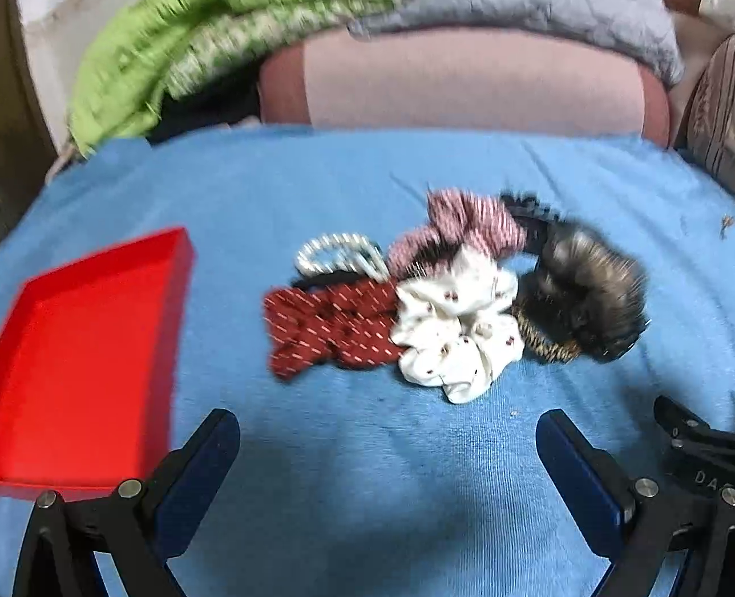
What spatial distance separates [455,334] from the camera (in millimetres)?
188

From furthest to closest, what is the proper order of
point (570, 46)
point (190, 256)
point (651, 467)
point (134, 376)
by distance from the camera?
1. point (570, 46)
2. point (190, 256)
3. point (134, 376)
4. point (651, 467)

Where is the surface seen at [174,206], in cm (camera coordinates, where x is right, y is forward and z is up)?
(-23.9, 37.6, 11.4)

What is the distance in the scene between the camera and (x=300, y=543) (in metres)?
0.14

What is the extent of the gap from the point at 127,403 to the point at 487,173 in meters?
0.42

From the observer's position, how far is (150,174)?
1.488 ft

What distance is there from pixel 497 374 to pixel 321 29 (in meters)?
0.59

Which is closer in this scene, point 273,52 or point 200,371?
point 200,371

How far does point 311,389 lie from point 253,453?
0.05m

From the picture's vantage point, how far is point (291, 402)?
0.649 feet

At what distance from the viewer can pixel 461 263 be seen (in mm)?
202

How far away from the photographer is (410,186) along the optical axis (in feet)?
1.19

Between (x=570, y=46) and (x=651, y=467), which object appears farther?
(x=570, y=46)

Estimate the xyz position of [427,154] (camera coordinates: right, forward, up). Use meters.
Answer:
(0.074, 0.420, 0.185)

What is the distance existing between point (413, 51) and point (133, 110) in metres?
0.53

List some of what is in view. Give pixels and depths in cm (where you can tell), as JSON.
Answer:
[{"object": "leopard-print hair tie", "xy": [549, 343]}, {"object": "open red tray", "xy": [78, 363]}, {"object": "plaid scrunchie", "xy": [460, 226], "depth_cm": 23.7}, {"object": "grey gauzy scrunchie", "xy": [586, 289], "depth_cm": 16.7}, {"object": "dark red dotted scrunchie", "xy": [329, 329], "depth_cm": 20.1}, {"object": "white cherry-print scrunchie", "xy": [457, 329], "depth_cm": 19.2}]

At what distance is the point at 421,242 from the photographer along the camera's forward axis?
0.24m

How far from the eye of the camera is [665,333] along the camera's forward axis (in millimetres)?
202
